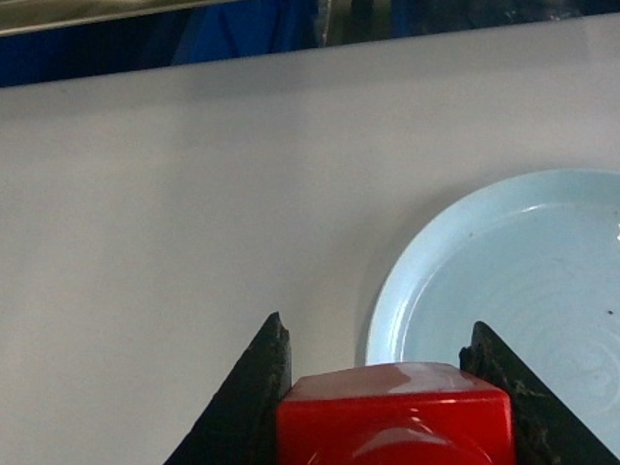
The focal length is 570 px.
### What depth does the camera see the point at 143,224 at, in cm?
32.9

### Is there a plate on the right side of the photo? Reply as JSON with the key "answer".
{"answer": "yes"}

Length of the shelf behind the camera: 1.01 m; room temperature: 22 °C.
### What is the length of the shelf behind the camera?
1.01 m

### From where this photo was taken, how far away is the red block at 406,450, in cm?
6.8

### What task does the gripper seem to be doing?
Moving a red object, perhaps to a plate

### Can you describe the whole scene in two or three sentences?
A dark two-fingered gripper holds a glossy red object at the bottom of the view, above a plain whitish surface. A pale blue round plate sits on the right, cut off by the edge of the photo. Beyond the far edge of the surface there are dark blue and metallic-looking things.

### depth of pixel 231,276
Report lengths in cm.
30.2

